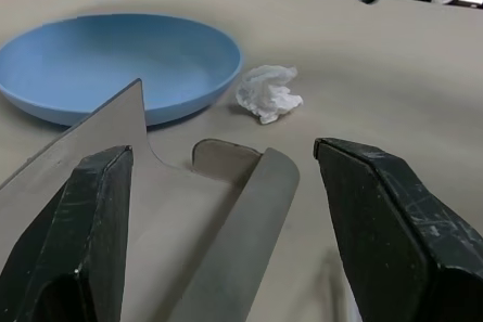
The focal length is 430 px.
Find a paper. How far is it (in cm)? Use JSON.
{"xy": [264, 95], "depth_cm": 30.1}
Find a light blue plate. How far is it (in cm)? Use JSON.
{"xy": [59, 69], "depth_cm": 33.4}
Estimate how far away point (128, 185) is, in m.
0.104
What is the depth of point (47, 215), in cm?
7.0
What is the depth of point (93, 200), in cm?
7.2
